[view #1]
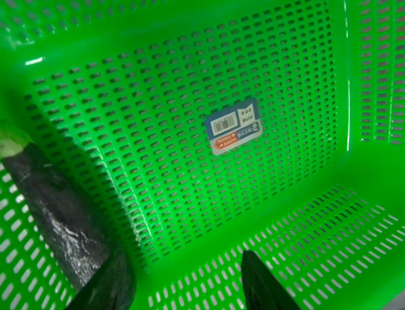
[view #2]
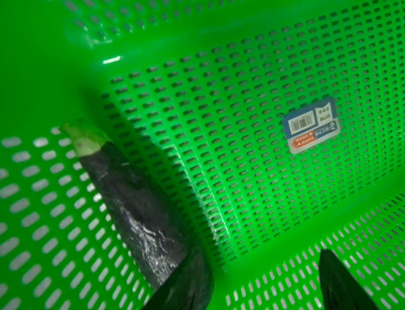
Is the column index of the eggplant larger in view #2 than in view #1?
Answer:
yes
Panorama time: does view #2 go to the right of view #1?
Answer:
no
